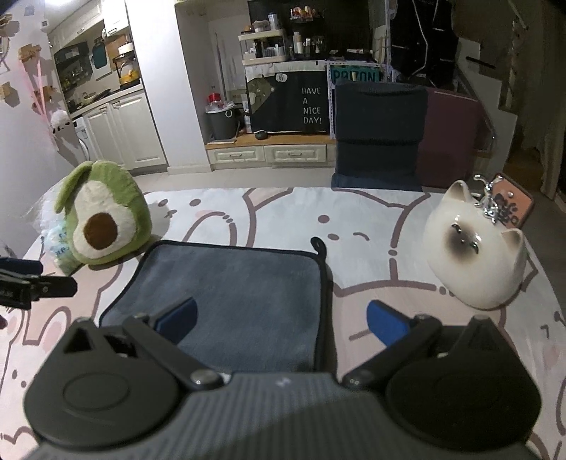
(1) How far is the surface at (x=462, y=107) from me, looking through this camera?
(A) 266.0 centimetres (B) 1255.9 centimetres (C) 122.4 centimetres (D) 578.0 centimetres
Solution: (C)
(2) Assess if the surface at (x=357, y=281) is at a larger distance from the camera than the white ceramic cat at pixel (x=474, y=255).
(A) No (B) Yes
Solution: (B)
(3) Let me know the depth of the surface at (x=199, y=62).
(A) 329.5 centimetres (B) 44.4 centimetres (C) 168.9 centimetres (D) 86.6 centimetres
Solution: (C)
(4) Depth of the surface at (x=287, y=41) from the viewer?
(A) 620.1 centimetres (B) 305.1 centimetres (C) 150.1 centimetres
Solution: (C)
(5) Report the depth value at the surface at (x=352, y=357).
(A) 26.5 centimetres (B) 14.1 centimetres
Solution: (A)
